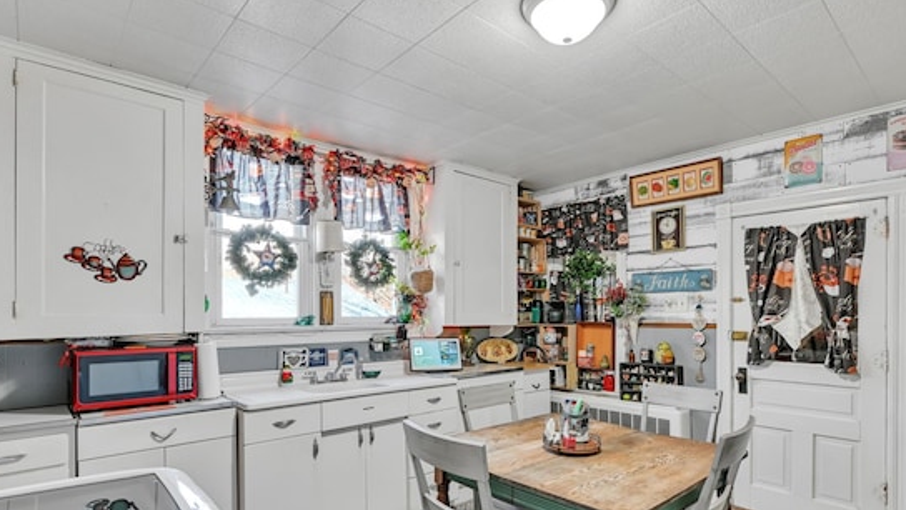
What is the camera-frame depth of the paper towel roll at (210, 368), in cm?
266.2
